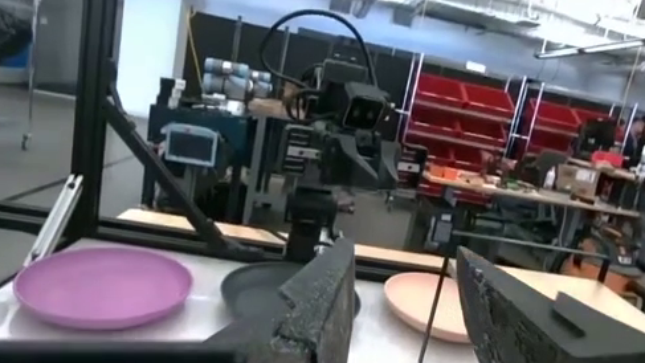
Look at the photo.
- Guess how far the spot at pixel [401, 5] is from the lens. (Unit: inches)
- Its depth is about 183.7 in.
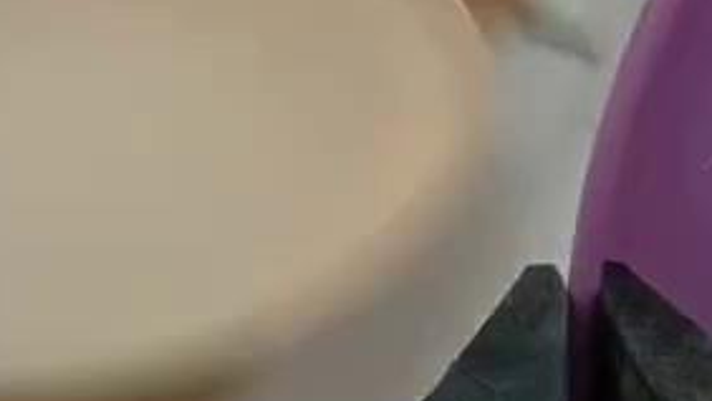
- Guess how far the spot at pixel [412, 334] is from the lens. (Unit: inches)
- Its depth is about 14.3 in.
